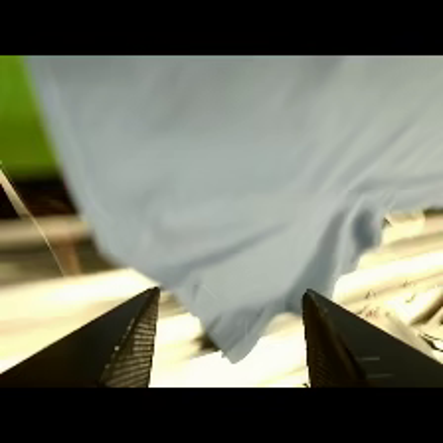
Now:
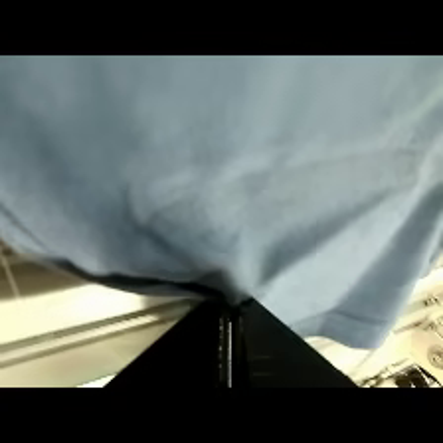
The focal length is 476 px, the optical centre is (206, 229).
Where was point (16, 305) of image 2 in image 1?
[99, 278]
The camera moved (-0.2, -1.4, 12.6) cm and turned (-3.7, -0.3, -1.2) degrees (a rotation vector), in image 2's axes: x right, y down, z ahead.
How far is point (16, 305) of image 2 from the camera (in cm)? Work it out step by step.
Match in image 1: (99, 278)
Lens distortion: small
With the camera's turn undone = (99, 278) rotated by (3.7, 0.3, 1.2) degrees = (101, 245)
Shift in x = 101 − 16 = 85 px
Pixels from centre = 101 − 206 = -105 px
Depth = (focal length × move right − pixels from centre × move ahead) / shift = (476 × (-0.2) − (-105) × 12.6) / 85 = (-95.2 − (-1323)) / 85 = 1227.8 / 85 = 14.4 cm
